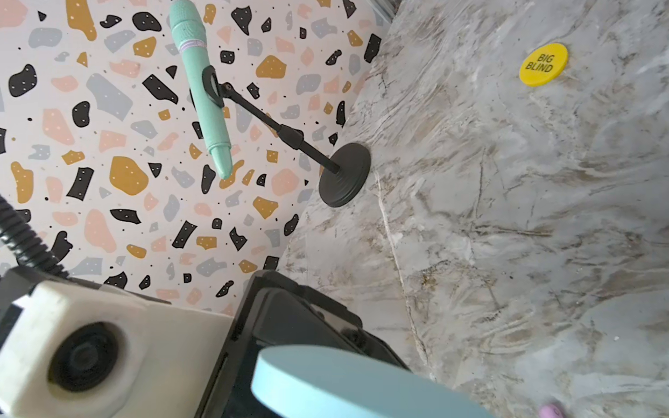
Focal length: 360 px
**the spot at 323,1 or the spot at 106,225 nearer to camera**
spot at 106,225

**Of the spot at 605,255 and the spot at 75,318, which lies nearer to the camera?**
spot at 75,318

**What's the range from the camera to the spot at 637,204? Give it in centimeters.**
33.0

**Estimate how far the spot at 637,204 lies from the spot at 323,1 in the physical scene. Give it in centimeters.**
63.0

